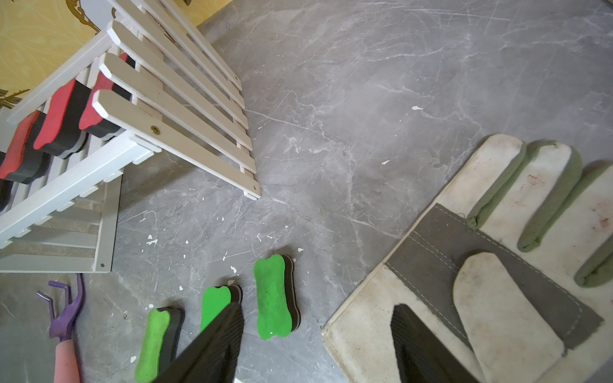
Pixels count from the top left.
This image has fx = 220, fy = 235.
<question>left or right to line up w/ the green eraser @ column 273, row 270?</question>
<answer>left</answer>
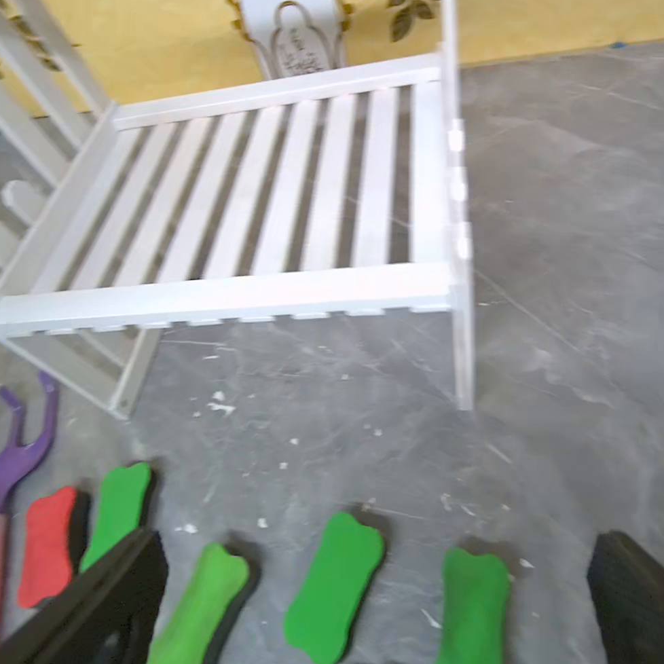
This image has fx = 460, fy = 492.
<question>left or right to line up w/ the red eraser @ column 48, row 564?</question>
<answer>left</answer>
